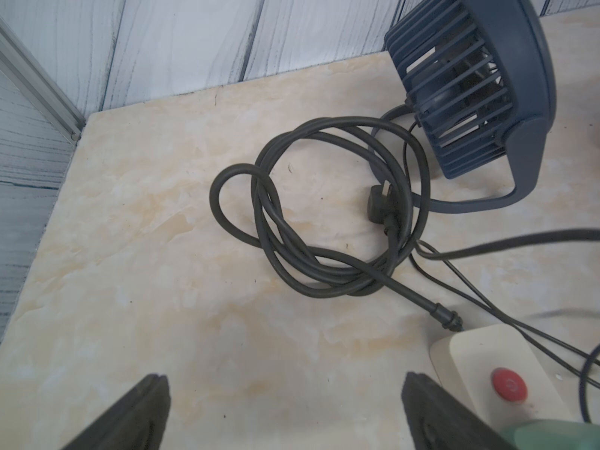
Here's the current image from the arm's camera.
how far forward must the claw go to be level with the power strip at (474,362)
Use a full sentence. The along-axis distance from the fingertips to the power strip at (474,362) works out to 1.5 in.
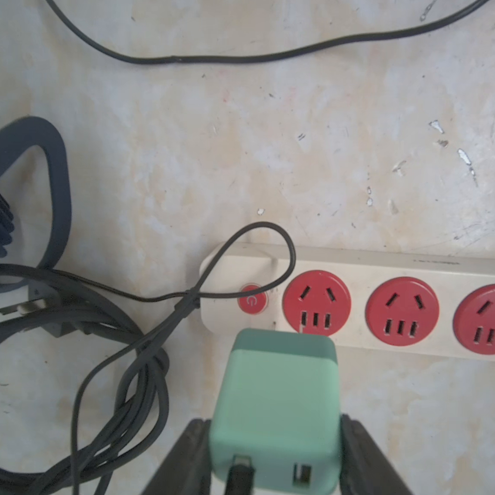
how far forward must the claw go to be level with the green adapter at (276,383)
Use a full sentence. The along-axis distance from the fingertips to the green adapter at (276,383) works out to 0.2 in.
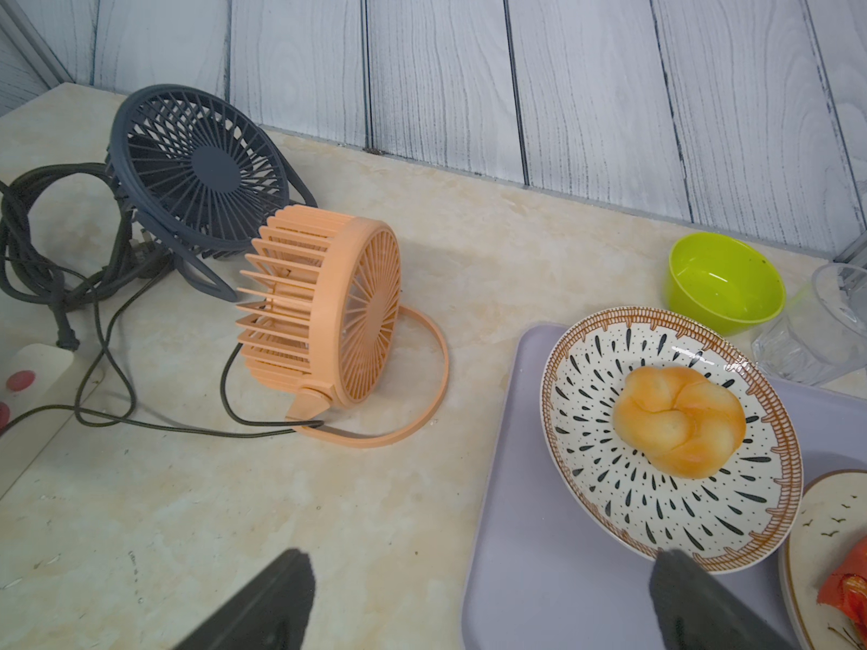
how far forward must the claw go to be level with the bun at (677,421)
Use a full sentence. The along-axis distance from the fingertips to the bun at (677,421) works out to 6.3 in.
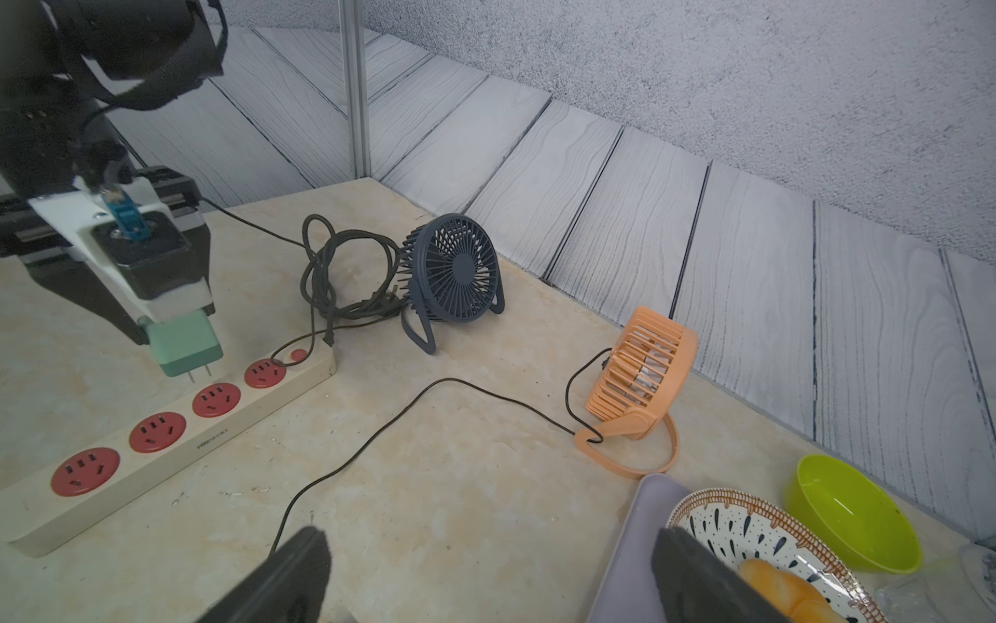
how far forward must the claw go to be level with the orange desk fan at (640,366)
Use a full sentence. The along-axis distance from the fingertips to the orange desk fan at (640,366) works out to 8.9 in.
